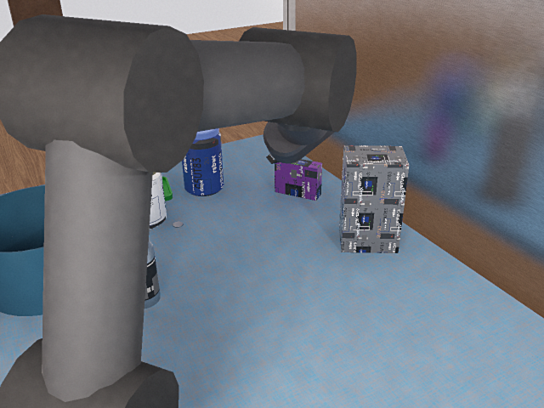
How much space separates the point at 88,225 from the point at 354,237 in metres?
0.614

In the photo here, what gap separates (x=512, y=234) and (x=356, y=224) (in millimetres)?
255

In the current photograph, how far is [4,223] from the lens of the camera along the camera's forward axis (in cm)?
91.7

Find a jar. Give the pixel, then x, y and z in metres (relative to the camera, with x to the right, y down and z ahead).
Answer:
(204, 164), at (-0.132, -0.077, 1.087)

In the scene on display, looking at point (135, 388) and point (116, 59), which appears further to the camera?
point (135, 388)

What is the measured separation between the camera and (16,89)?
36.5 centimetres

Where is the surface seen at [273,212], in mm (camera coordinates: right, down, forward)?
(2, 16, 1072)

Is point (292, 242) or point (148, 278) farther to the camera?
point (292, 242)

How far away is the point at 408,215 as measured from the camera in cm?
113.5

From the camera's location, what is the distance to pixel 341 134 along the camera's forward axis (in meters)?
1.274

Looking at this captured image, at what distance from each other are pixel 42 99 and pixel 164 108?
0.254ft

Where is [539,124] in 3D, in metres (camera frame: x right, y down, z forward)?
(0.392, -0.116, 0.815)

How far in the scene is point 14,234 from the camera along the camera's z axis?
936mm

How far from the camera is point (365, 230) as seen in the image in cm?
92.7

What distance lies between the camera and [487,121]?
0.897 metres

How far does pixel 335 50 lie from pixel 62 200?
11.65 inches

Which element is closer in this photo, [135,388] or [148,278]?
[135,388]

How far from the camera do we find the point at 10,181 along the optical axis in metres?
2.725
